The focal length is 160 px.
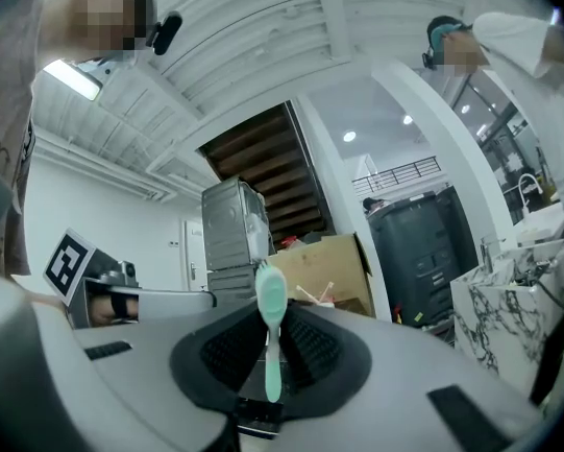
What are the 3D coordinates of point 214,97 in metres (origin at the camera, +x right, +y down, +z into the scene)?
(-0.715, -1.388, 1.324)

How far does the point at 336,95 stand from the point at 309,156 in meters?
3.072

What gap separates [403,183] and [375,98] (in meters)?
3.181

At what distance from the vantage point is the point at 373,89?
3.274 meters

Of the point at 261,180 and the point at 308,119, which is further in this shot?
the point at 261,180

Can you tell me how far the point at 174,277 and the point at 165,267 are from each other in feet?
0.786

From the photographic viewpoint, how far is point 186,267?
255.7 centimetres

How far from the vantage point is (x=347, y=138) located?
528.2cm

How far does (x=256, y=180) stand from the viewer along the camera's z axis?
2.206 metres

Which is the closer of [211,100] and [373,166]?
[211,100]

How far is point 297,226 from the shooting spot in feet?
9.207

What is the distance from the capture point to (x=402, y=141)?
5.048 metres

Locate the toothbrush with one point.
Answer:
[271,343]

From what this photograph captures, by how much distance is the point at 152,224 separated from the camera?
2.167 m

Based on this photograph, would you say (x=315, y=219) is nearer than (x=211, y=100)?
No

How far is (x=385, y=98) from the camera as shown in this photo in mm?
3607

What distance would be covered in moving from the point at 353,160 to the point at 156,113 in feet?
22.452

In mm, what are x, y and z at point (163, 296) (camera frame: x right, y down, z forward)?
(-115, 70, 123)
